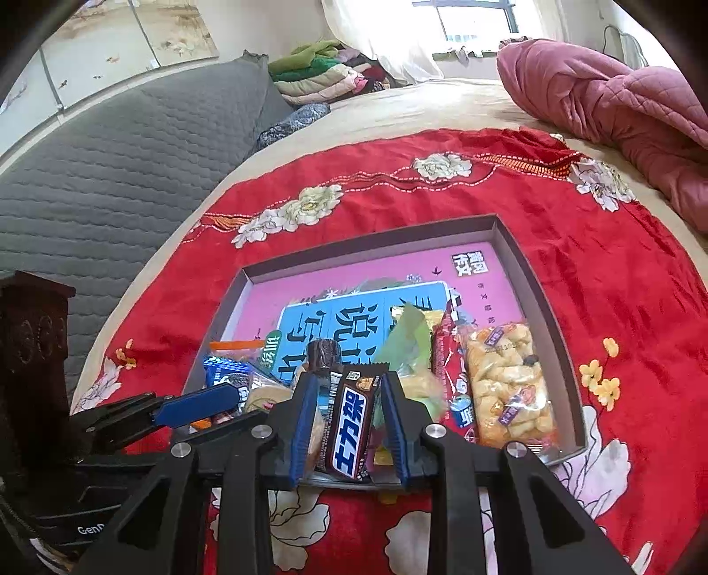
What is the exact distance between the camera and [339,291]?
0.895 feet

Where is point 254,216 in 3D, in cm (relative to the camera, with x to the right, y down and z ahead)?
(-18.1, -17.4, 46.8)

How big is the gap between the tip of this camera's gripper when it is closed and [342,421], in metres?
0.044

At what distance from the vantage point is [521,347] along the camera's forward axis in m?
0.143

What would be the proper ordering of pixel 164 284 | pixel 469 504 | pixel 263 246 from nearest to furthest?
pixel 469 504 → pixel 263 246 → pixel 164 284

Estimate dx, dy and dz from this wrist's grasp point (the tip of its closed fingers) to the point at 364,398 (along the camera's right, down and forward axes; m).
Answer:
(0.007, 0.018, 0.032)

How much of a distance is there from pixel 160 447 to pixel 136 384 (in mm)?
150

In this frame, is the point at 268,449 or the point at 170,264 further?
the point at 170,264

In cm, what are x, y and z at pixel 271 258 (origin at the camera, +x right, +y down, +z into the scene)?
(-9.2, -5.9, 30.4)

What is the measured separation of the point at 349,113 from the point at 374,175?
797 millimetres

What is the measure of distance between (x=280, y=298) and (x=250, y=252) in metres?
0.132

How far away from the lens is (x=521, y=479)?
5.2 cm

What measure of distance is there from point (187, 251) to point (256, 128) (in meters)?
0.958

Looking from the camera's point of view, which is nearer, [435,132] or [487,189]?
[487,189]

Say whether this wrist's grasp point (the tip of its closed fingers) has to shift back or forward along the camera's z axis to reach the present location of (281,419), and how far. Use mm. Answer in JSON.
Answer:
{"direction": "back", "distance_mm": 41}

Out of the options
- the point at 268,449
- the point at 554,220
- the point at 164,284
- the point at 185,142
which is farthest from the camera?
the point at 185,142

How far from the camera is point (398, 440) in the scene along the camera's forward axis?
0.260 ft

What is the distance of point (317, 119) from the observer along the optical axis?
3.480ft

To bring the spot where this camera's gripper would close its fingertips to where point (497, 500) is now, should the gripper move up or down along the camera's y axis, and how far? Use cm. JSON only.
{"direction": "down", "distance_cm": 2.1}

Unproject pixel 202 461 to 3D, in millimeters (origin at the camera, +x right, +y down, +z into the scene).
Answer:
(-46, 47, 66)

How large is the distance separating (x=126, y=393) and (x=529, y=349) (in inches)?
17.85

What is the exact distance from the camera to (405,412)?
0.298 feet

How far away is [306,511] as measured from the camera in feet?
0.472

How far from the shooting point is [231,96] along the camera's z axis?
89.6 cm

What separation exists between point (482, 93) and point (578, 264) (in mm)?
1008

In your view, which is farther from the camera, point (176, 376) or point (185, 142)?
point (185, 142)

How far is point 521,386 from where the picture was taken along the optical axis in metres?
0.125
